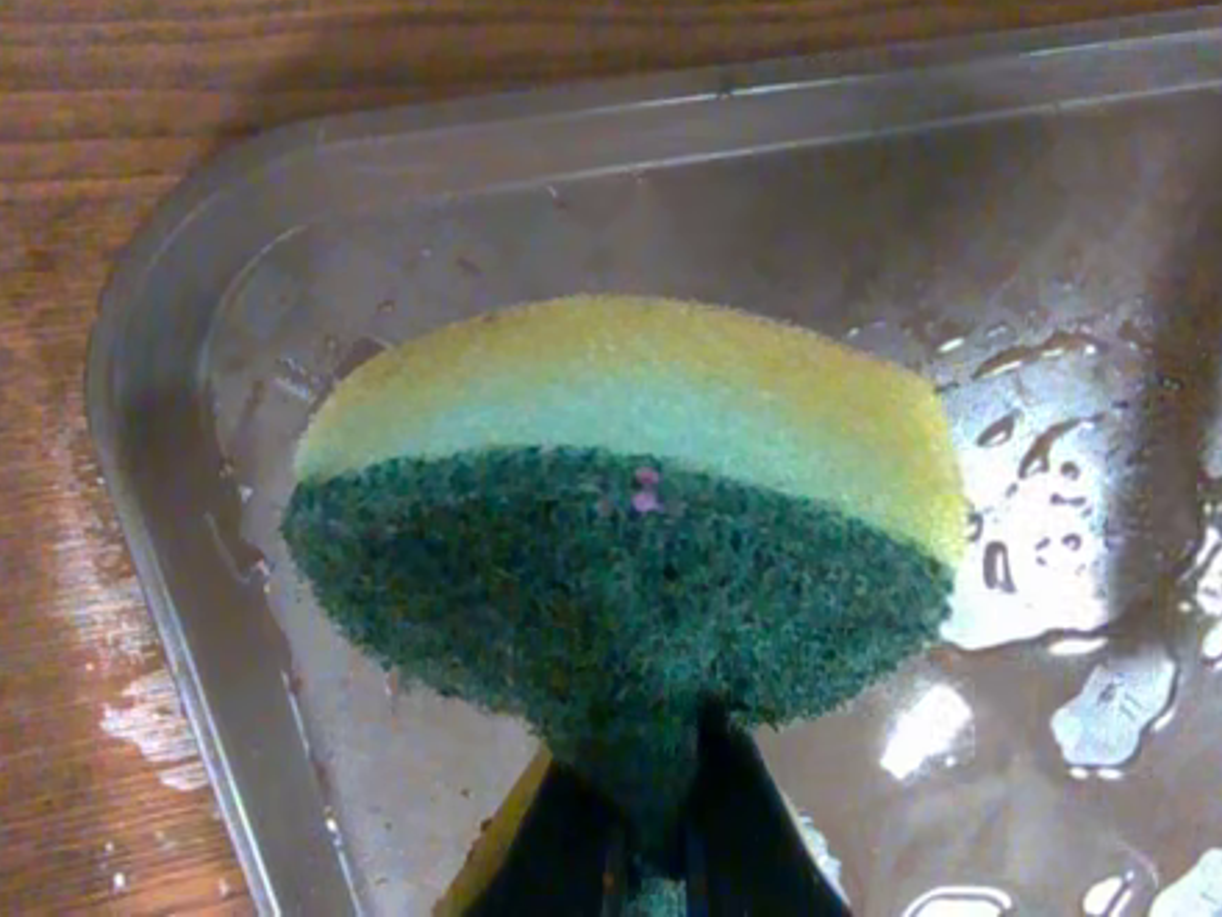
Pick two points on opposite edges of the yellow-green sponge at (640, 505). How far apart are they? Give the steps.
Actual size ≈ 4.2 cm
Opposite edges: (499, 712), (767, 320)
Size in the image = sqrt((767 - 499)^2 + (712 - 320)^2) = 475 px
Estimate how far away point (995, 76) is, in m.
0.17
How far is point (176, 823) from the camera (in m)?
0.19
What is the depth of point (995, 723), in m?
0.23
